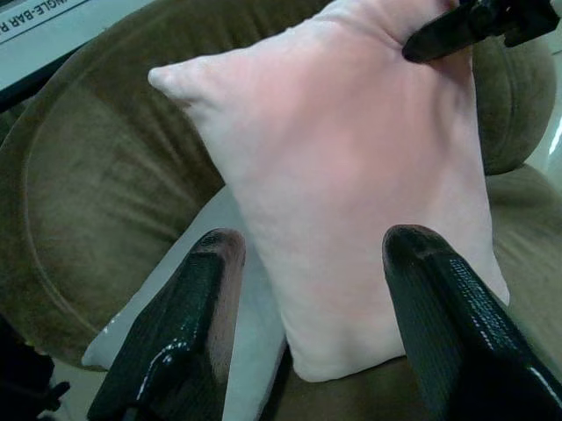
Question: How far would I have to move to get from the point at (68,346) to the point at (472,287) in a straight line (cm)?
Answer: 55 cm.

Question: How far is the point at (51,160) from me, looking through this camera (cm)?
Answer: 52 cm.

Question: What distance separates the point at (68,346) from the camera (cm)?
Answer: 48 cm.

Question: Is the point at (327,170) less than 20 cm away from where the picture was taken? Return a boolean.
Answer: False

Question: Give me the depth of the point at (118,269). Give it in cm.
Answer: 52 cm.

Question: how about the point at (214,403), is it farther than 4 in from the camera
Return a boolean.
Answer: False

